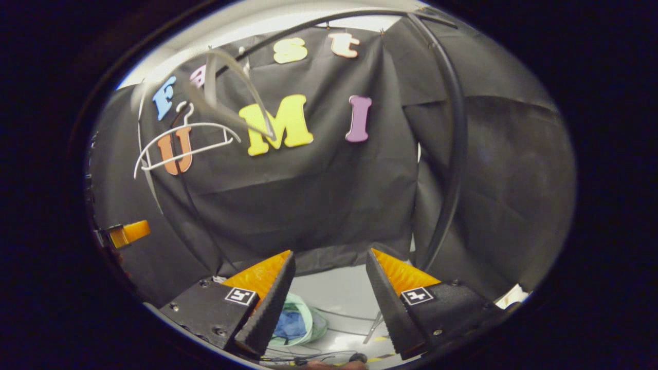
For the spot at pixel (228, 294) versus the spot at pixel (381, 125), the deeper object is the spot at pixel (381, 125).
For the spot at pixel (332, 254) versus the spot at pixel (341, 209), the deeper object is the spot at pixel (332, 254).
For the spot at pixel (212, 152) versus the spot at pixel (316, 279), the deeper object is the spot at pixel (316, 279).
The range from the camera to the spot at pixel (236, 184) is 77.0 centimeters.
